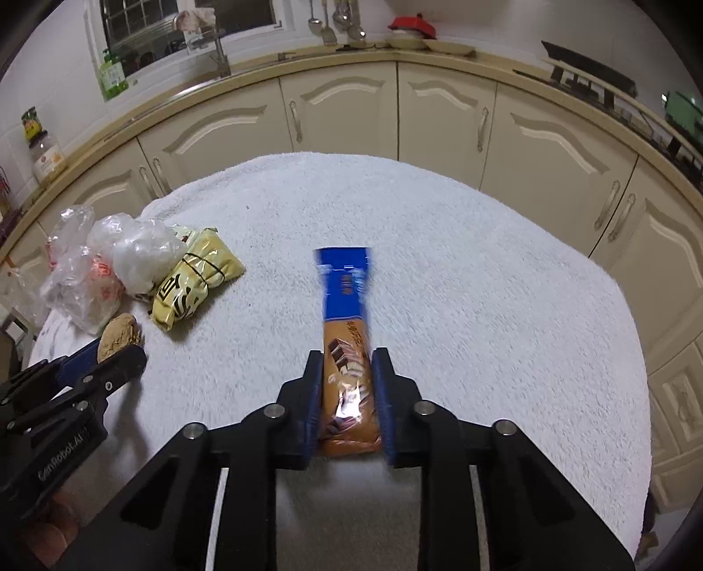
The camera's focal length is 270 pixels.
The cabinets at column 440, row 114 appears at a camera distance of 70 cm.
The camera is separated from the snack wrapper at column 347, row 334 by 12 cm.
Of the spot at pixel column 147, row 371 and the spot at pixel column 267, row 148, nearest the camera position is the spot at pixel column 147, row 371.
